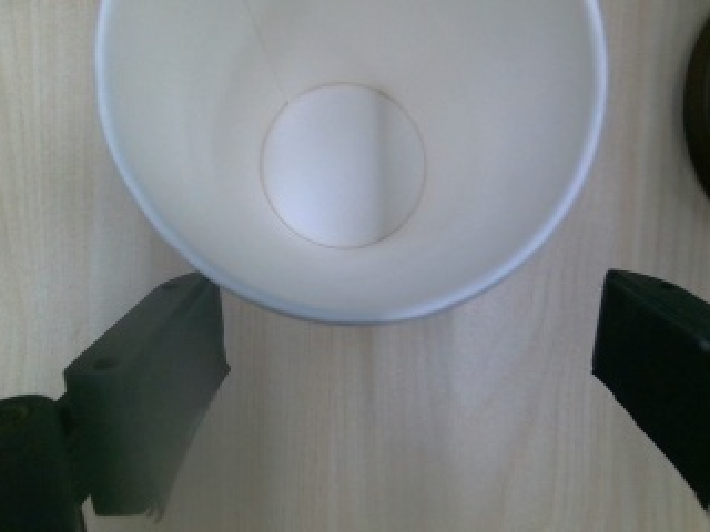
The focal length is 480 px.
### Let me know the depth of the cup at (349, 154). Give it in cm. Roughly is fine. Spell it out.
sixteen centimetres

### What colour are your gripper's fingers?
Black

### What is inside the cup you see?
Nothing, it's empty

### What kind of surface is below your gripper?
A light wood-grain surface

